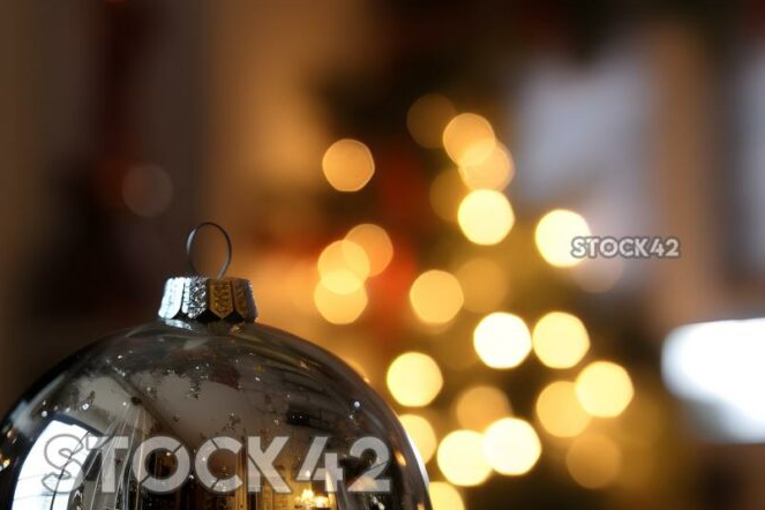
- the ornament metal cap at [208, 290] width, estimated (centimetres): 1.6
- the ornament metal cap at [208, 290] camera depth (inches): 13.6
